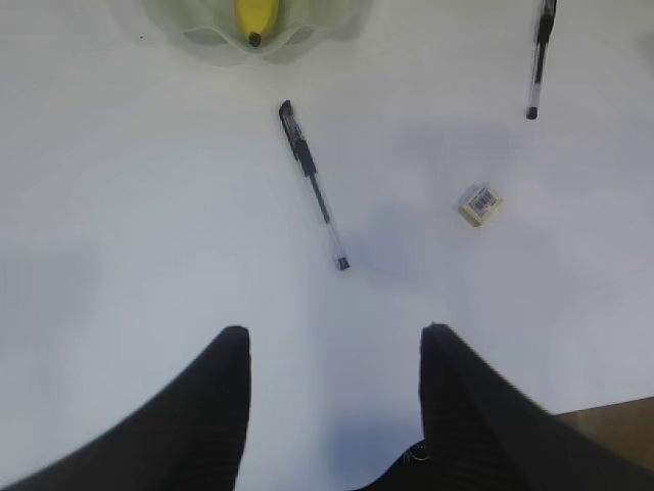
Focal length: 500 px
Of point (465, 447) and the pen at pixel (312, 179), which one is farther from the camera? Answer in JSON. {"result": "pen at pixel (312, 179)"}
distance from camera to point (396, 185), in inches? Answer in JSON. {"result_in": 16.9}
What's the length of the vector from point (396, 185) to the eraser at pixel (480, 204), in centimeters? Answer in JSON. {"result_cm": 7.2}
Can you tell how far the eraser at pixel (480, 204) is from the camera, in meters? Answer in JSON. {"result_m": 0.425}
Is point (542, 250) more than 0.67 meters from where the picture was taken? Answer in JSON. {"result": false}
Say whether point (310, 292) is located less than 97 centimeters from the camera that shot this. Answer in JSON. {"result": true}
